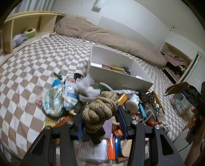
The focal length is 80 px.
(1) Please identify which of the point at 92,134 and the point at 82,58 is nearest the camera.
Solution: the point at 92,134
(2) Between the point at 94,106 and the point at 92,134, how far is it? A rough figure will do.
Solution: 0.11 m
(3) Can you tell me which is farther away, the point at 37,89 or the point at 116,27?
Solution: the point at 116,27
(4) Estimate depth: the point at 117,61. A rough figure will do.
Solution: 0.50 m
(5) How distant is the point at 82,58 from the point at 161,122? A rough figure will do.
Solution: 0.61 m
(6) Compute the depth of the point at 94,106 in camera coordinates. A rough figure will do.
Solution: 0.09 m
